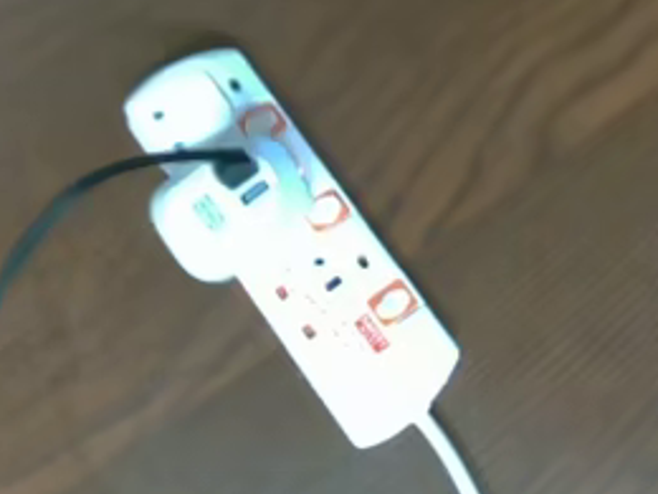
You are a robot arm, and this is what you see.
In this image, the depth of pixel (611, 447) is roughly 39.9 cm.
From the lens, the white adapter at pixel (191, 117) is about 40.0 cm away.
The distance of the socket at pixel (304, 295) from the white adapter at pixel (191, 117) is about 10.3 cm.
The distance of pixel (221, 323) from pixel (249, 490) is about 8.1 cm.
